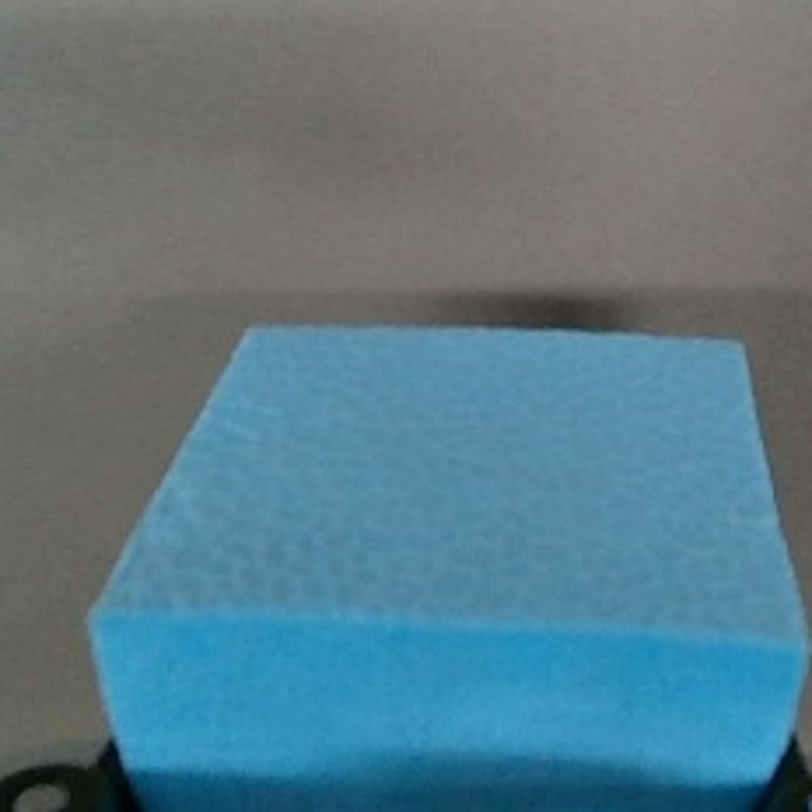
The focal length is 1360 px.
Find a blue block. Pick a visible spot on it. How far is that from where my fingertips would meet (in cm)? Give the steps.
Where the fingertips would meet: at (475, 737), depth ≈ 16.4 cm
Blue block: at (453, 628), depth ≈ 11.5 cm
Ahead = object depth − fingertip depth = 11.5 − 16.4 = -4.9 cm
Right of the fingertips ≈ 0.1 cm
Down from the fingertips ≈ -2.8 cm
Total distance = √(ahead² + right² + down²) = √((-4.9)² + 0.1² + (-2.8)²) = 5.6 cm
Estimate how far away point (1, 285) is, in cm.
18.3
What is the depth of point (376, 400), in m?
0.14
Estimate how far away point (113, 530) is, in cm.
19.4
